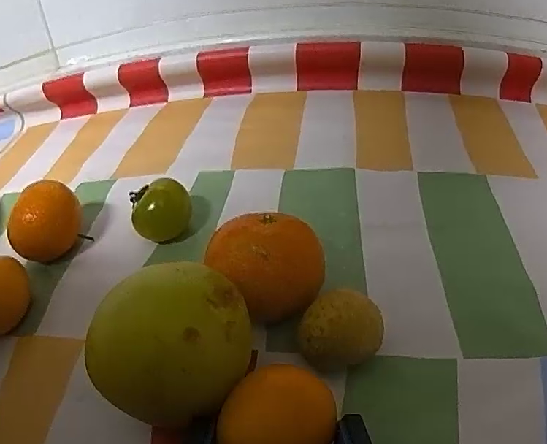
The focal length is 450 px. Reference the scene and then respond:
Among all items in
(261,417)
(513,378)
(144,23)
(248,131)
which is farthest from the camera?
(144,23)

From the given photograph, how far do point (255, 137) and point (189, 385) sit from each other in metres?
0.192

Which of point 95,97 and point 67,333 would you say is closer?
point 67,333

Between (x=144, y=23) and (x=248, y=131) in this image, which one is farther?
(x=144, y=23)

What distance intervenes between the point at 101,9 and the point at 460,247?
0.315m

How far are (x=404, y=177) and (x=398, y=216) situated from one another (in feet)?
0.112

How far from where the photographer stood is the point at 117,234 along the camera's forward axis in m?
0.215

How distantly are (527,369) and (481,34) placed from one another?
258 mm

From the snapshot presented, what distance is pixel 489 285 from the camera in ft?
0.536

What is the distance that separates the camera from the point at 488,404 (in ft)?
0.408

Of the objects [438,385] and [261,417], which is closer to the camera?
[261,417]

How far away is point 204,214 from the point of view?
0.218 meters

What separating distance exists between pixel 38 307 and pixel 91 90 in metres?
0.216

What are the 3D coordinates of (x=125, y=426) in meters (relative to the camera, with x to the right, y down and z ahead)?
(-0.050, 0.066, 0.133)

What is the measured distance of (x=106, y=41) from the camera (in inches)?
13.17

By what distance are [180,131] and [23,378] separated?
19.1cm

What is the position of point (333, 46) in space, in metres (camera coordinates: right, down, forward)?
(0.041, -0.124, 0.297)

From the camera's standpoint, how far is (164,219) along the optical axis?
0.195 m

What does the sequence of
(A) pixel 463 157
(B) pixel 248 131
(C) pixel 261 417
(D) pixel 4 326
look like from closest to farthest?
1. (C) pixel 261 417
2. (D) pixel 4 326
3. (A) pixel 463 157
4. (B) pixel 248 131

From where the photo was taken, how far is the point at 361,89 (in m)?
0.317

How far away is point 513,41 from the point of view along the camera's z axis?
0.939ft

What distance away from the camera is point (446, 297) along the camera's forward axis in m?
0.161

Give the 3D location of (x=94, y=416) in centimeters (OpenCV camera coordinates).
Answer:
(-6.3, 6.5, 13.6)
